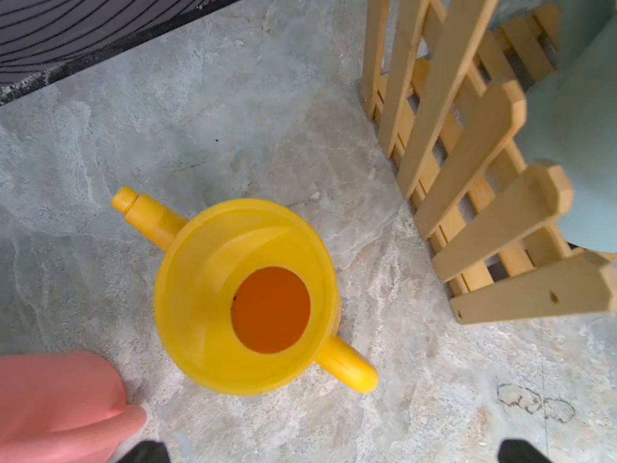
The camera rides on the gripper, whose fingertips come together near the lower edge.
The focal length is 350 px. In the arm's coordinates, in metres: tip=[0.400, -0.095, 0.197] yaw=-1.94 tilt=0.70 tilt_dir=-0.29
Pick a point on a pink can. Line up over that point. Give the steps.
Pink can: pixel (20, 407)
Where the gripper would land: (347, 383)
Gap right in the picture ≈ -0.178 m
Gap up in the picture ≈ -0.003 m
Picture right, in the arm's axes = (cos(yaw), sin(yaw)) = (cos(-1.94), sin(-1.94)) = (-0.361, -0.933)
Picture up, in the arm's axes = (-sin(yaw), cos(yaw)) = (0.933, -0.361)
Move = gap right × picture right + gap up × picture up = -0.178 × (-0.361, -0.933) + (-0.003) × (0.933, -0.361) = (0.061, 0.167) m
Target = tip + move = (0.400, -0.095) + (0.061, 0.167) = (0.461, 0.072) m
Distance to move = √(0.061² + 0.167²) = 0.178 m
Lined up before the move (within 0.02 m)? 0.178 ≥ 0.02, so no
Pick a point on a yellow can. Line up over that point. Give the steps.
Yellow can: pixel (207, 269)
Where the gripper would land: (347, 383)
Gap right in the picture ≈ -0.067 m
Gap up in the picture ≈ 0.062 m
Picture right, in the arm's axes = (cos(yaw), sin(yaw)) = (cos(-1.94), sin(-1.94)) = (-0.361, -0.933)
Picture up, in the arm's axes = (-sin(yaw), cos(yaw)) = (0.933, -0.361)
Move = gap right × picture right + gap up × picture up = -0.067 × (-0.361, -0.933) + 0.062 × (0.933, -0.361) = (0.082, 0.040) m
Target = tip + move = (0.400, -0.095) + (0.082, 0.040) = (0.482, -0.055) m
Distance to move = √(0.082² + 0.040²) = 0.091 m
Lined up before the move (within 0.02 m)? 0.091 ≥ 0.02, so no
